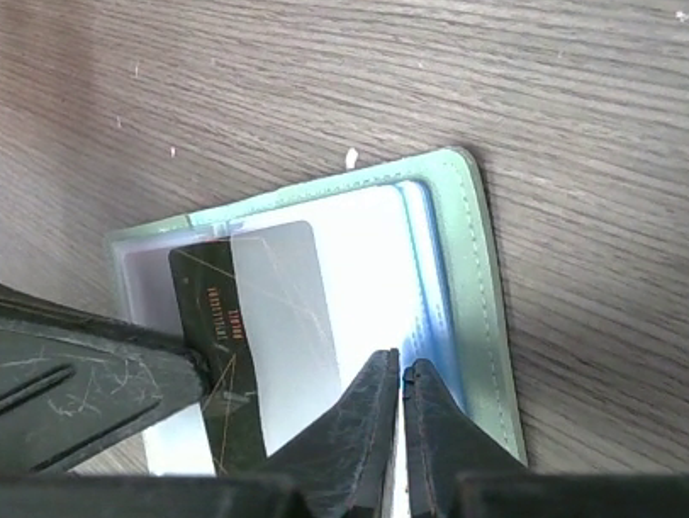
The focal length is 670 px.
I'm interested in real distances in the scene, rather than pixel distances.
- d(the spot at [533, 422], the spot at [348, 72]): 9 centimetres
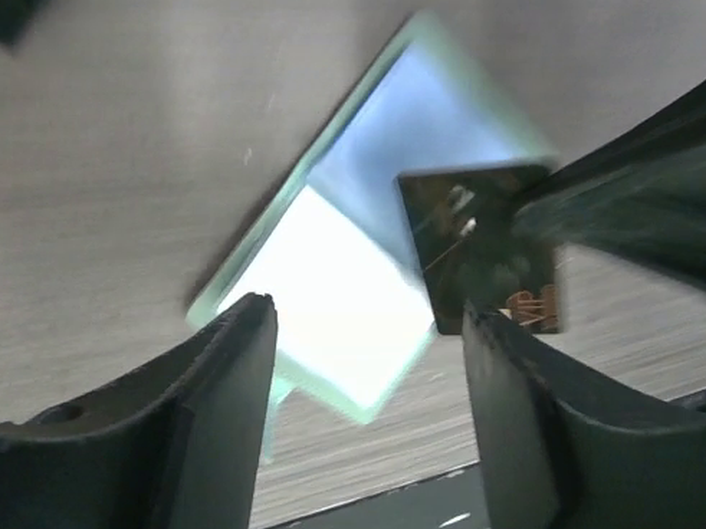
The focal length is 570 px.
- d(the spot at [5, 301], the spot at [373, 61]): 17 centimetres
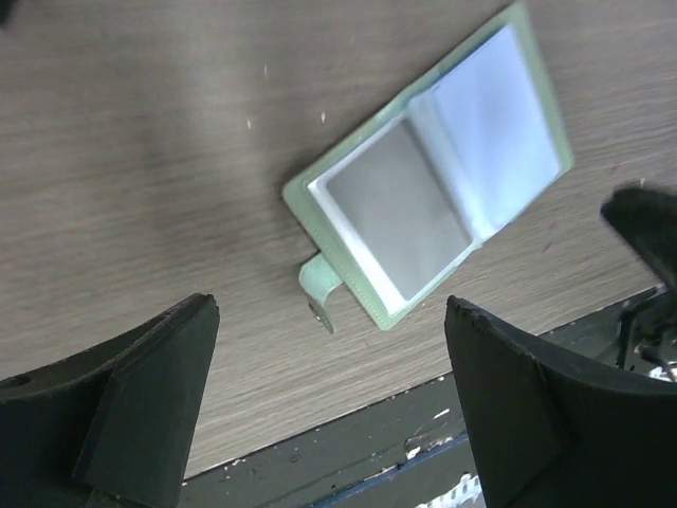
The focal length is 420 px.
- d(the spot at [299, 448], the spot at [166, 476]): 15 centimetres
